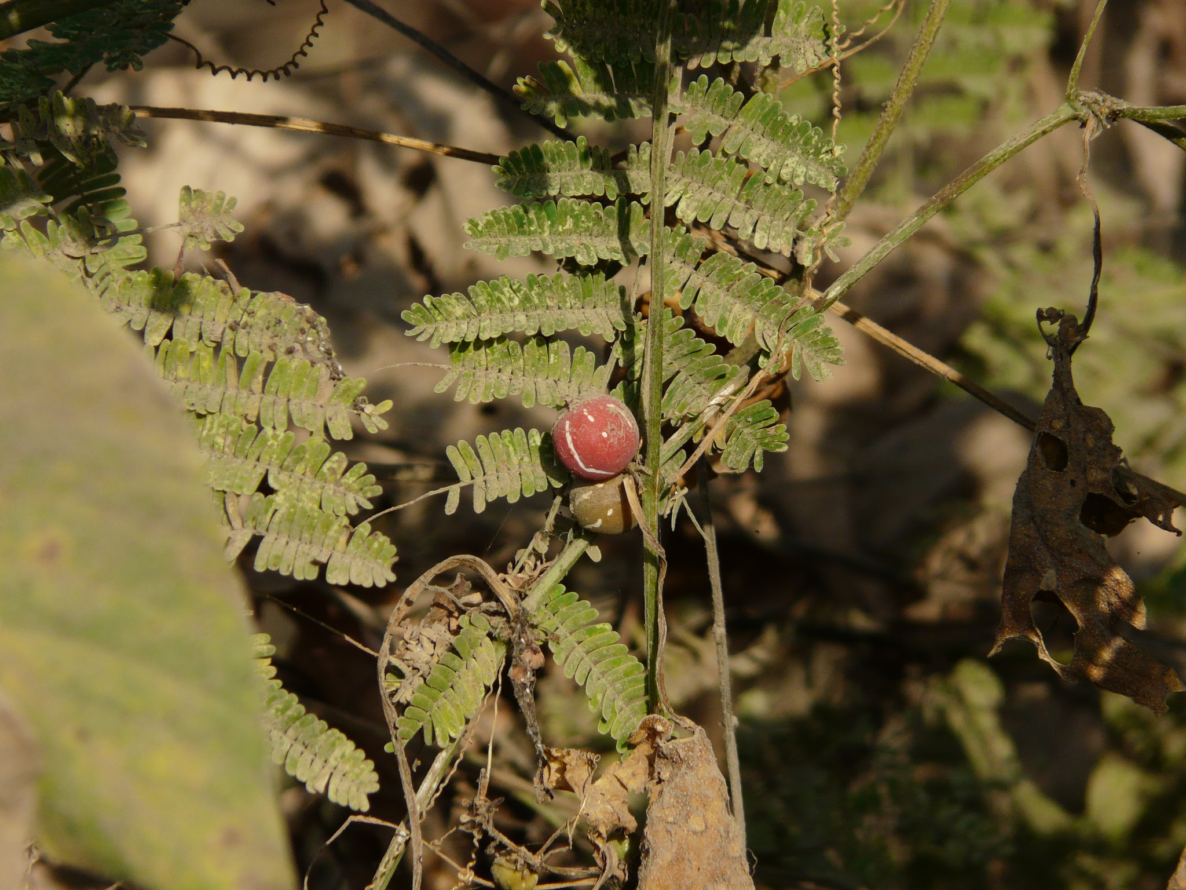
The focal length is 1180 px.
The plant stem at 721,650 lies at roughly 0.265m from the camera.
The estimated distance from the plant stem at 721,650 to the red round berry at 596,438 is 0.066m.
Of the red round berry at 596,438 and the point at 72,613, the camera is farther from the red round berry at 596,438.
